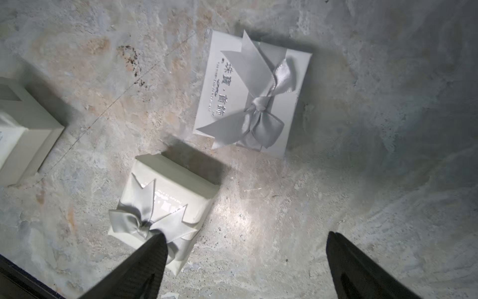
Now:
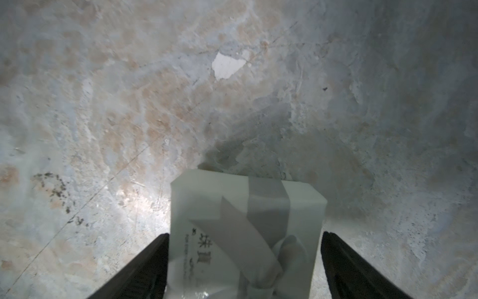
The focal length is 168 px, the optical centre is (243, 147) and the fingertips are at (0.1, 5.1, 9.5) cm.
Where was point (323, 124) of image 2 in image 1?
[322, 29]
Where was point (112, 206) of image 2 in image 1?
[164, 75]
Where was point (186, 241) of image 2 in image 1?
[217, 67]
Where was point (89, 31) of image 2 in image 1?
out of view
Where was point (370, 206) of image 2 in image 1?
[352, 100]
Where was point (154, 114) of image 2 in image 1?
[203, 10]
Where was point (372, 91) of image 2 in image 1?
[363, 6]
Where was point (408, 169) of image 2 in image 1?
[386, 72]
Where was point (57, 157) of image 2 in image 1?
[135, 35]
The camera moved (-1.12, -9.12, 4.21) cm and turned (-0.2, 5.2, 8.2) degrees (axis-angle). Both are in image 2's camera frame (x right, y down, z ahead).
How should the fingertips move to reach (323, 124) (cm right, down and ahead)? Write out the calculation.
Same point in image 1: (322, 29)
Lens distortion: small, but non-square pixels can throw off triangulation
Depth by eye ≈ 11.0 cm
Right of the camera = (x − centre x) × depth ÷ focal length = (323 − 243) × 11.0 ÷ 168 = 5.2 cm
Down from the camera = (y − centre y) × depth ÷ focal length = (124 − 147) × 11.0 ÷ 168 = -1.5 cm
Offset = (right, down, depth) − fingertips = (5.2, -1.5, 11.0) − (0.1, 5.1, 9.5) = (5.1, -6.6, 1.5) cm
Would closing now pinch that exact spot? no
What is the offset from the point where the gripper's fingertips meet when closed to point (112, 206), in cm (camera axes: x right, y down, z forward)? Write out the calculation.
Same point in image 1: (164, 75)
Lens distortion: small, but non-square pixels can throw off triangulation
Depth by eye ≈ 11.4 cm
Right of the camera ≈ -8.9 cm
Down from the camera ≈ 3.7 cm
Offset = (right, down, depth) − fingertips = (-8.9, 3.7, 11.4) − (0.1, 5.1, 9.5) = (-9.0, -1.4, 1.9) cm
Would closing now pinch that exact spot? no
